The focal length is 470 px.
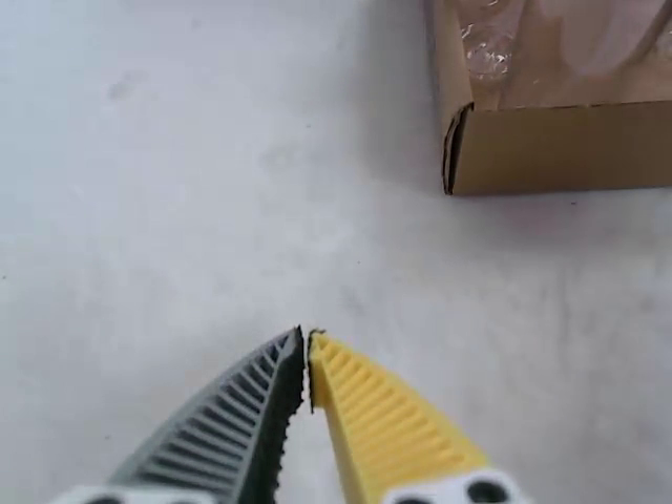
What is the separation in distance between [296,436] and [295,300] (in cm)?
5.0

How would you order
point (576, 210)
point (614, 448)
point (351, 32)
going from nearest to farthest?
1. point (614, 448)
2. point (576, 210)
3. point (351, 32)

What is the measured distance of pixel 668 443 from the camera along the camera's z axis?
0.503 ft

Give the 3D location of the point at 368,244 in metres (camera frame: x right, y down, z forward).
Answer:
(0.013, -0.003, 0.195)

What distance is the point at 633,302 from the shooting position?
175 mm

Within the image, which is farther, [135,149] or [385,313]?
[135,149]

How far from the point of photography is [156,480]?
0.079 meters

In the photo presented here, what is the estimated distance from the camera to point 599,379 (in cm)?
16.4

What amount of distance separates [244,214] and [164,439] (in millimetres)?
131

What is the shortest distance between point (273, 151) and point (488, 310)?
119mm

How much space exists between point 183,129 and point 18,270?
3.78 inches

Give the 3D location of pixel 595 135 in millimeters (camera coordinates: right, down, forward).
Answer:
(92, -42, 170)

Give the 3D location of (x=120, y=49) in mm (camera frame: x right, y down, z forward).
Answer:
(-121, -112, 264)

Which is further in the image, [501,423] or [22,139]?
[22,139]

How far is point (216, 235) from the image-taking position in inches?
8.00

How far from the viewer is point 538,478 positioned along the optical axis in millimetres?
152

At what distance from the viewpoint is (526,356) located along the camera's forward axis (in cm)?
17.0

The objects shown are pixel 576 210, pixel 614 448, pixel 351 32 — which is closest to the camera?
pixel 614 448

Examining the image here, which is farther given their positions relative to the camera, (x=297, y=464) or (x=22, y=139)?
(x=22, y=139)

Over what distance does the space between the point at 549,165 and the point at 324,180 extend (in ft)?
0.302

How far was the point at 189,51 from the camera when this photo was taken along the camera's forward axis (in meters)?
0.259

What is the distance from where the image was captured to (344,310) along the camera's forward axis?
18.3 cm

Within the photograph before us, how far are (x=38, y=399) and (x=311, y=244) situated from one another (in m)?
0.118
